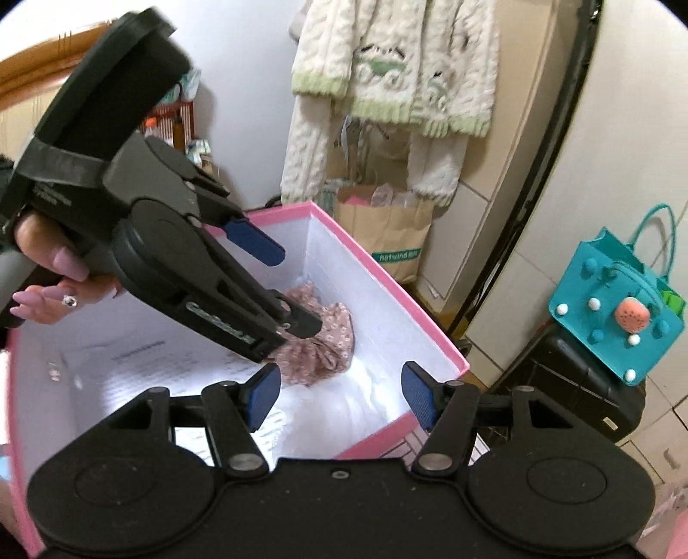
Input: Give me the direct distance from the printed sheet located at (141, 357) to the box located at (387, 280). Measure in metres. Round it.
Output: 0.24 m
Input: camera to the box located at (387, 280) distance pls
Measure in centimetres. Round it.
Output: 24 cm
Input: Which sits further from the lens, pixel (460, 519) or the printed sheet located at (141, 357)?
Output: the printed sheet located at (141, 357)
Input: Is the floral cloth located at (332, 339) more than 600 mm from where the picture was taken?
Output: no
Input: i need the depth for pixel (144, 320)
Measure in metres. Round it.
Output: 0.26 m
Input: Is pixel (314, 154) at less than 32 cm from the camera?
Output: no
